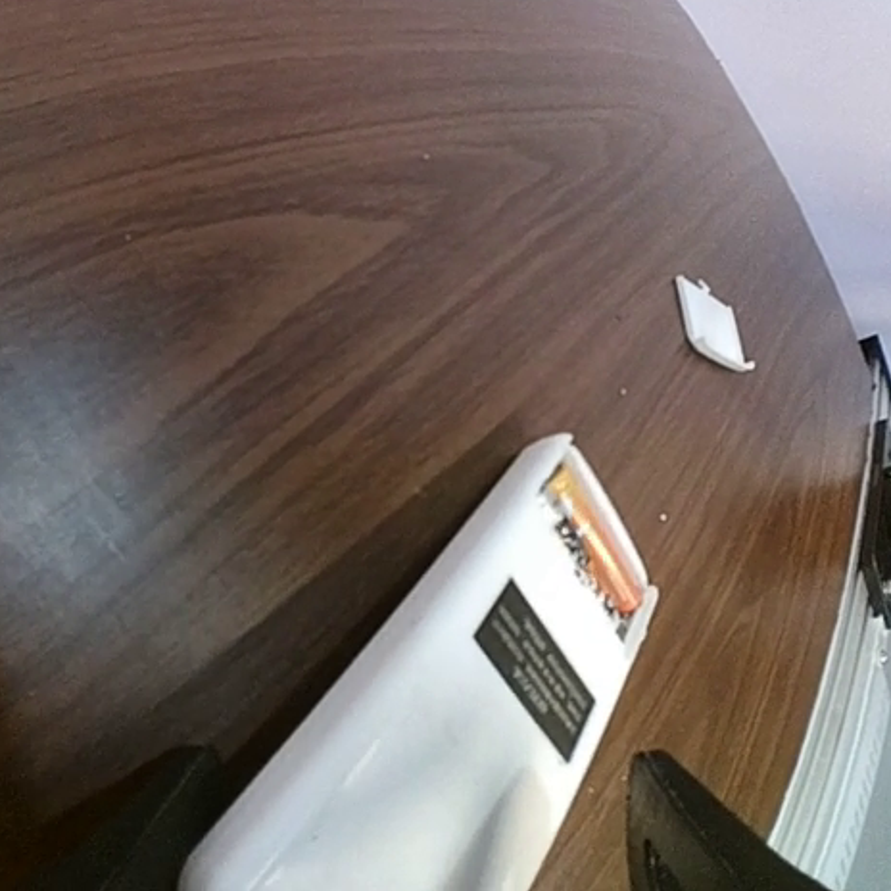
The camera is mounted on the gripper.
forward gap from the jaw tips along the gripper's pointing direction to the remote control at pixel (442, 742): 0.7 centimeters
